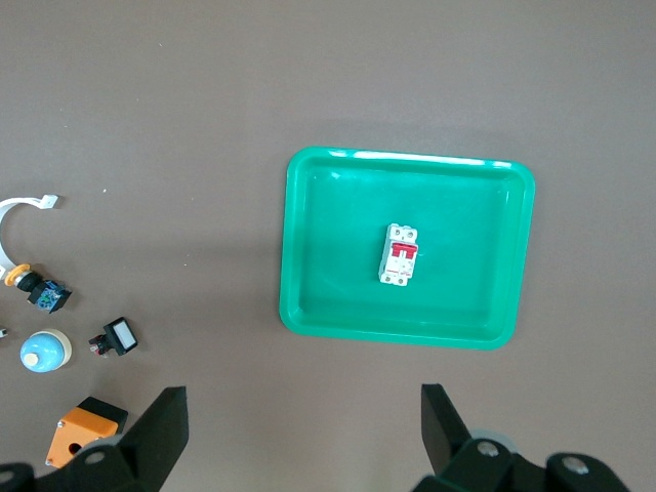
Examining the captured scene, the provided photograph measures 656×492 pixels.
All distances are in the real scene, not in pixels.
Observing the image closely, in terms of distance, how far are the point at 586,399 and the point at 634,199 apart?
0.986 feet

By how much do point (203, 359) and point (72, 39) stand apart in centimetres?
49.4

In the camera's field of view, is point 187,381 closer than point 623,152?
No

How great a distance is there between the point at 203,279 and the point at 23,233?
0.282 m

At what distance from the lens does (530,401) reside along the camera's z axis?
0.594m

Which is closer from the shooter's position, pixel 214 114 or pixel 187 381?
pixel 214 114

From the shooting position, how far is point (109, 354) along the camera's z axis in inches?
24.24

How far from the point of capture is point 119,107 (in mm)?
557

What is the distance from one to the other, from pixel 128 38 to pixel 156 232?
0.887 feet

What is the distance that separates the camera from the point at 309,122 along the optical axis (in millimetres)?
549

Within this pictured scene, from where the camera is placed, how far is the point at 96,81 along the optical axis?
0.553 m

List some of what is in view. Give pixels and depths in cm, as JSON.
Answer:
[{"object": "green tray", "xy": [308, 257], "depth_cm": 57.9}]

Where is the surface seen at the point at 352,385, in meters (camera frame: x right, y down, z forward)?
(0.033, 0.211, 0.604)

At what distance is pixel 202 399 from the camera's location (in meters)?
0.619

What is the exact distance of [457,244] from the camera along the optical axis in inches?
22.22

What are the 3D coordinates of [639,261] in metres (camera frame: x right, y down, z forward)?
(0.437, 0.020, 0.557)

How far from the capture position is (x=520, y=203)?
1.743 ft
